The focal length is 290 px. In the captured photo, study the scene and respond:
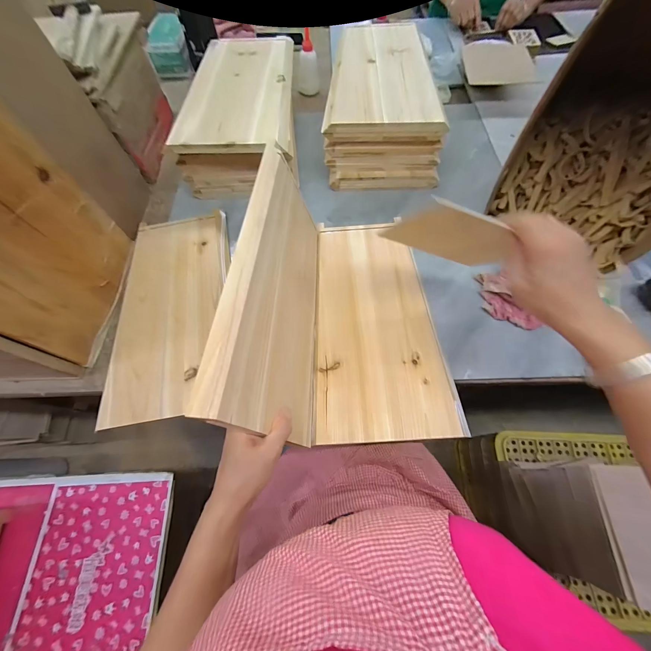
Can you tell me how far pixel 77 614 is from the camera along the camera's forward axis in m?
0.574

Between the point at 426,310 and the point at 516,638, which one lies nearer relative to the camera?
the point at 516,638

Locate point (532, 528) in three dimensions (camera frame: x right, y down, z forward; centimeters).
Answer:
(44.9, 44.0, 62.2)

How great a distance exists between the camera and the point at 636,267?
1.832 feet

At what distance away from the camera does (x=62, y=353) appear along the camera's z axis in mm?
481

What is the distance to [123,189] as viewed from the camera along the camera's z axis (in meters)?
0.620

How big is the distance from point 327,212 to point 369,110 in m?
0.208

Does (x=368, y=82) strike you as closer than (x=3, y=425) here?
Yes

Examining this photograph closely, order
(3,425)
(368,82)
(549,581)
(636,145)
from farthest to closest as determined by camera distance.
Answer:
(3,425), (368,82), (636,145), (549,581)

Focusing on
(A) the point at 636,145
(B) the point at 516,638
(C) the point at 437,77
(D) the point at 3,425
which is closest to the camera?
(B) the point at 516,638

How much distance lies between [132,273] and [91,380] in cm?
22.2

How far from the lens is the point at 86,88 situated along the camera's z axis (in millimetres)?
538

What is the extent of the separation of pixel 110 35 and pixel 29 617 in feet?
3.992

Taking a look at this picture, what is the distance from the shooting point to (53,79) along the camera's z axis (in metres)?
0.464

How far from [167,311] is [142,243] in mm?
197

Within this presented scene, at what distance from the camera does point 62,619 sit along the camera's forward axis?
57.3 cm

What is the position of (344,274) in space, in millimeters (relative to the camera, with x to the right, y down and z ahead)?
(38, -101, 567)

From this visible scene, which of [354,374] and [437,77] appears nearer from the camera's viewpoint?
[354,374]

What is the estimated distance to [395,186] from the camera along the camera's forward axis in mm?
677

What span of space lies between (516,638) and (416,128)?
2.318ft

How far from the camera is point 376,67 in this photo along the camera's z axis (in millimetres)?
644

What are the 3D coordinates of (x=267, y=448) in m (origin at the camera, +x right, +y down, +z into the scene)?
(-0.063, 0.134, 0.311)

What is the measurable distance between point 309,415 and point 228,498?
17.6cm
